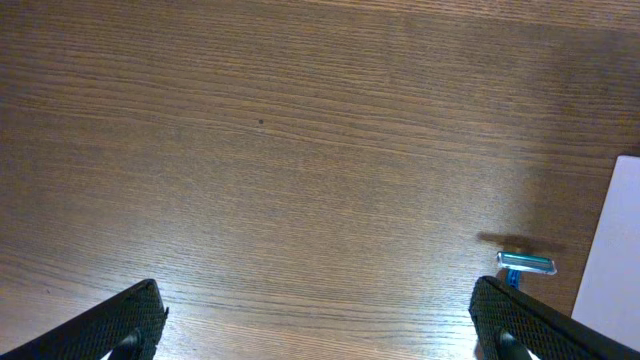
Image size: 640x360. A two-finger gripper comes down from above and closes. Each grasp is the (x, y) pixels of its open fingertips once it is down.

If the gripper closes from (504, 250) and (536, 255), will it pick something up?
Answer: No

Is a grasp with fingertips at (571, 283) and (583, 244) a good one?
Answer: No

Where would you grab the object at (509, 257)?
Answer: [[515, 276], [524, 238]]

